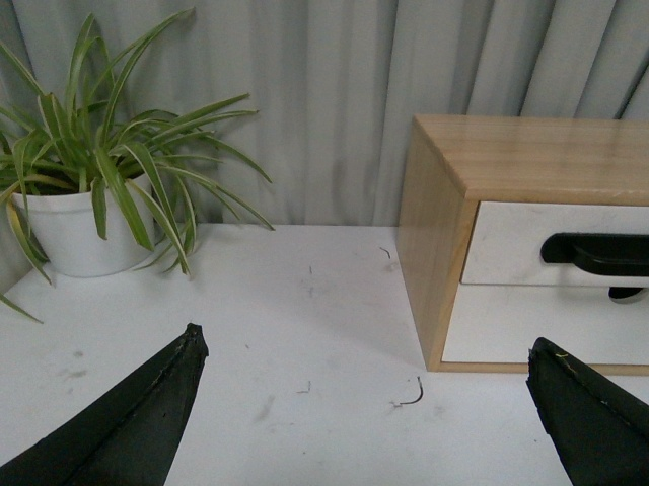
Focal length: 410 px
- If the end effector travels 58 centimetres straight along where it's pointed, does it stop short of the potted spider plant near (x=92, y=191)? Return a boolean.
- False
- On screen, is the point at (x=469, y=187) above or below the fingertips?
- In the image, the point at (x=469, y=187) is above the fingertips.
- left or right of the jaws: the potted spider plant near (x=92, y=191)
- Pretty sure it's left.
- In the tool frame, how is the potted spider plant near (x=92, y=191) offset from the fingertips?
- You'd move 25.7 centimetres to the left, 9.3 centimetres down and 32.7 centimetres forward.
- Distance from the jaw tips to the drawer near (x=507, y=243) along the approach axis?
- It's 21.7 centimetres.
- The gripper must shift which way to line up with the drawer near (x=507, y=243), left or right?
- My answer: right.
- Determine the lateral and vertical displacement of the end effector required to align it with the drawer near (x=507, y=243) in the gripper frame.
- The sideways and vertical offset from the gripper's axis to the drawer near (x=507, y=243) is 14.5 centimetres to the right and 9.6 centimetres down.
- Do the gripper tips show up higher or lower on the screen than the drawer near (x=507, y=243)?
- In the picture, the gripper tips appear lower than the drawer near (x=507, y=243).
